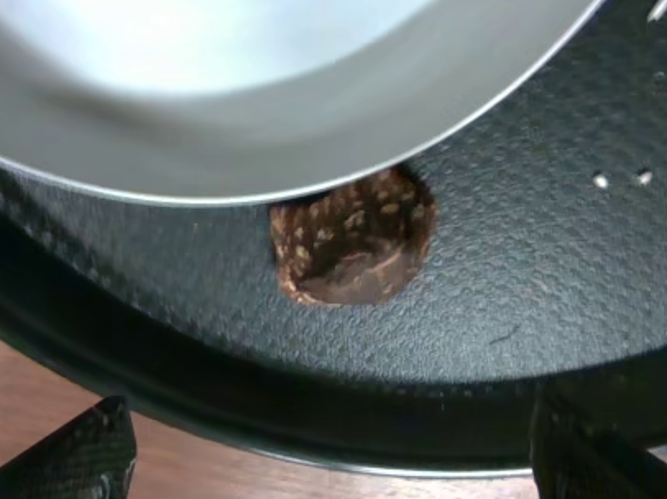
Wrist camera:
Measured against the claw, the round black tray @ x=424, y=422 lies right.
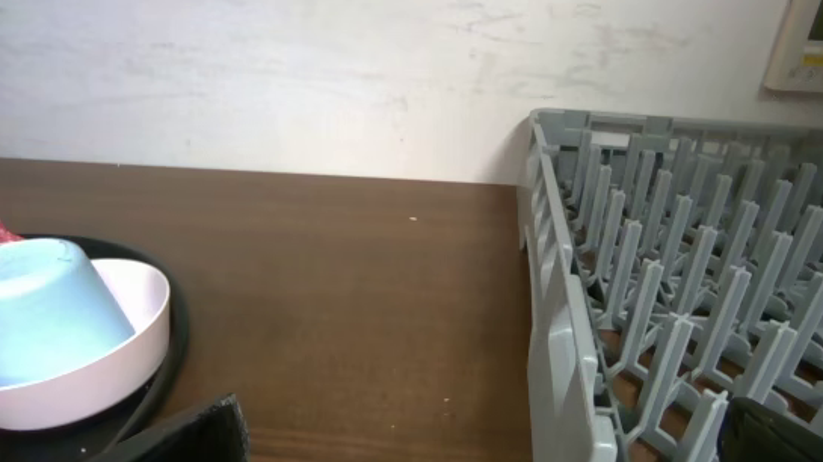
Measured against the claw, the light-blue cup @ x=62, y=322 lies left.
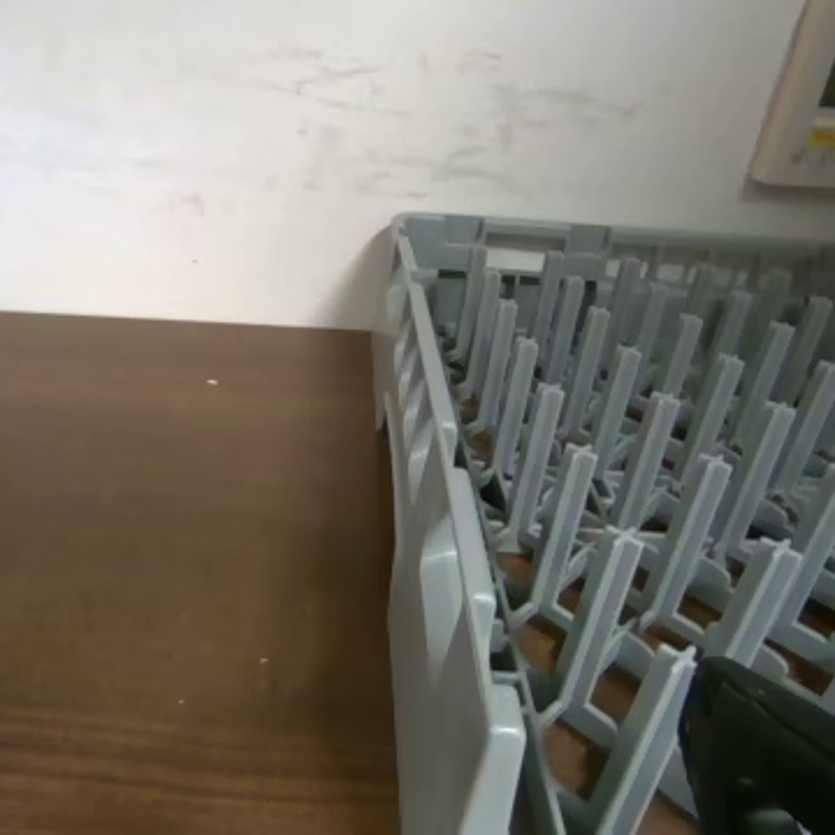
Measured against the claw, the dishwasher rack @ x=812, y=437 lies right.
